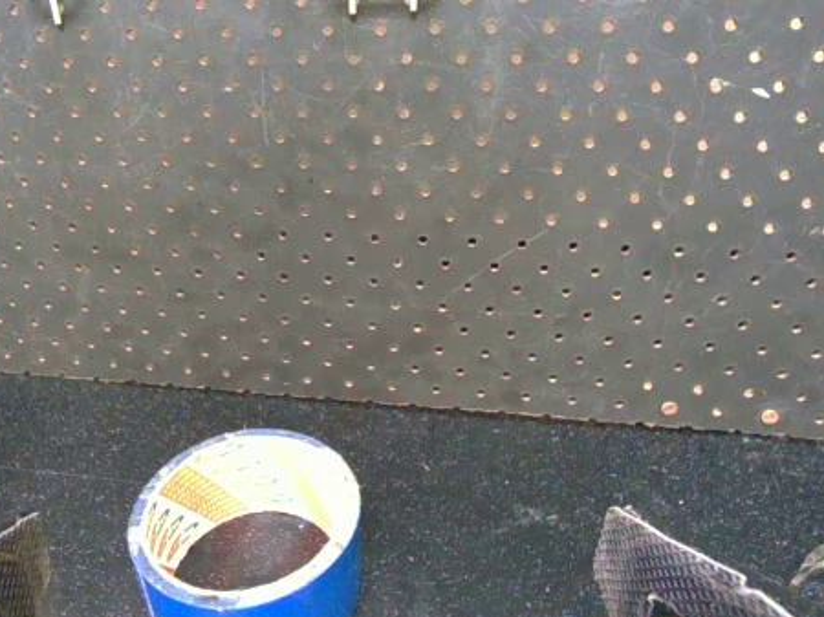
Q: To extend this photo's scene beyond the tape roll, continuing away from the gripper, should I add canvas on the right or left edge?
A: Left
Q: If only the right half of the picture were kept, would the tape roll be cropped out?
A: Yes
